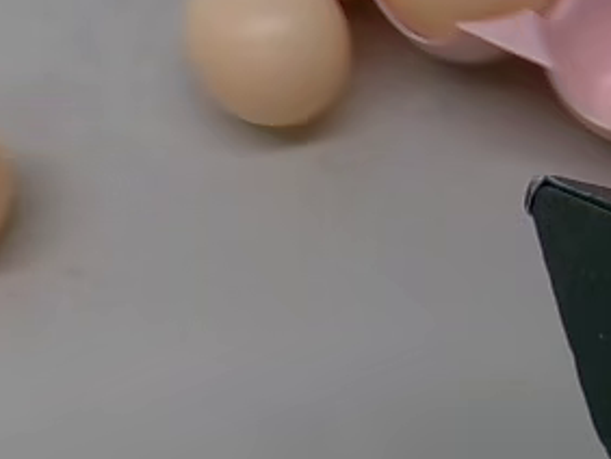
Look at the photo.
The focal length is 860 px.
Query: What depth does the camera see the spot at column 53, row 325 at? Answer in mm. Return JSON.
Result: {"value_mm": 182}
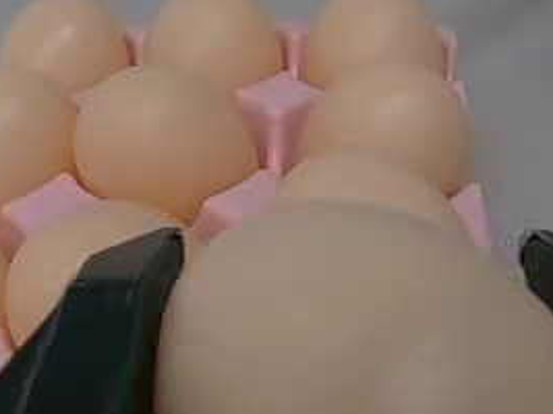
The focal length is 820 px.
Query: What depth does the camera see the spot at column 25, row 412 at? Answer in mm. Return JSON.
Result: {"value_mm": 64}
